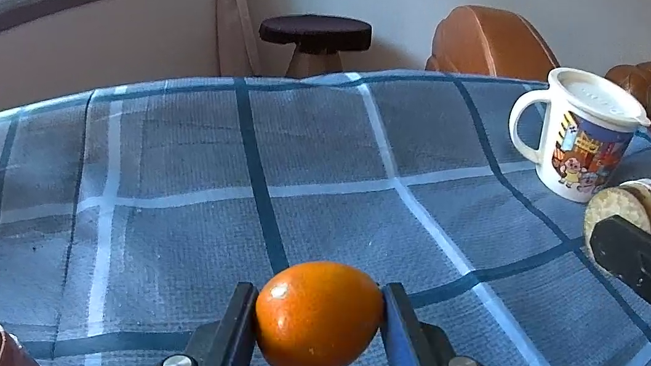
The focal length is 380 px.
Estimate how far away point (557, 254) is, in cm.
22.8
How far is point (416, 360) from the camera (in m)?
0.080
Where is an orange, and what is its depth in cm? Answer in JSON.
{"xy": [320, 314], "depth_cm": 9.7}
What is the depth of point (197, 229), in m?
0.228
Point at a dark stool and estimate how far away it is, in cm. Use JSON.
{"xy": [320, 39], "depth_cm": 185.4}
